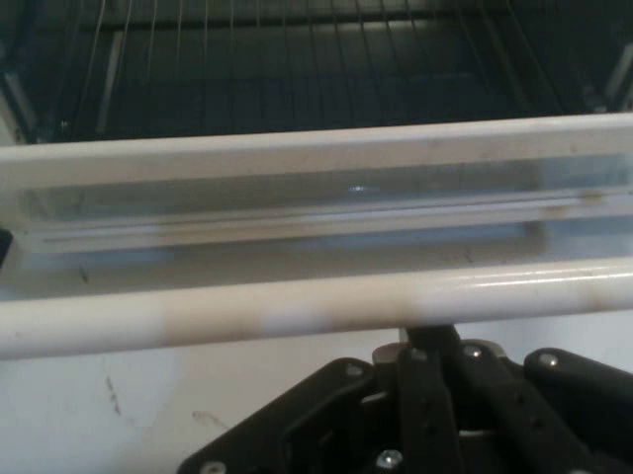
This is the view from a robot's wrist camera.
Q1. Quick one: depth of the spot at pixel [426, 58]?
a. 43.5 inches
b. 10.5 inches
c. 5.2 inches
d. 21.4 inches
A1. d. 21.4 inches

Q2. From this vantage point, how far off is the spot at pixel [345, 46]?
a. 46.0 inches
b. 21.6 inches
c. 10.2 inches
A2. b. 21.6 inches

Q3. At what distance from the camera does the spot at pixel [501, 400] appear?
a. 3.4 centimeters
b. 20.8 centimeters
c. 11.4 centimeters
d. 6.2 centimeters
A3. c. 11.4 centimeters

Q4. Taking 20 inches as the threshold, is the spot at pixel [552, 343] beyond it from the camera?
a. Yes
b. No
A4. b. No

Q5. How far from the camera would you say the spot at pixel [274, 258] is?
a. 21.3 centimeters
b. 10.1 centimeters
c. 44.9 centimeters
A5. c. 44.9 centimeters

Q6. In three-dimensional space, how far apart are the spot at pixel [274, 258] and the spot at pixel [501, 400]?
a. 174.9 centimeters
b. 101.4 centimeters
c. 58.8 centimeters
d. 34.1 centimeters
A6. d. 34.1 centimeters

